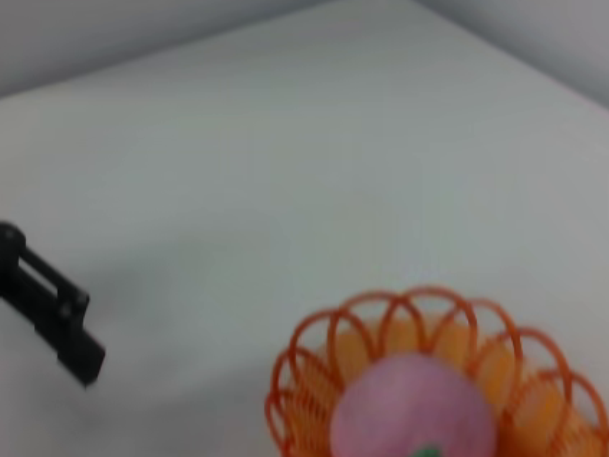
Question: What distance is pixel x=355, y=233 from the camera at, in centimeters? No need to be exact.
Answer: 53

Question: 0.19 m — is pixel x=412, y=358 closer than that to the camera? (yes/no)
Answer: no

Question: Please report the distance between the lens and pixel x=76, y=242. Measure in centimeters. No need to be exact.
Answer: 55

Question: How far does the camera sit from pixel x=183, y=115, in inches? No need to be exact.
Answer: 27

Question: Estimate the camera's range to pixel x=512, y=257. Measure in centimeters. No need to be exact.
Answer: 49

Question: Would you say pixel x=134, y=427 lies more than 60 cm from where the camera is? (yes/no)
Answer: no

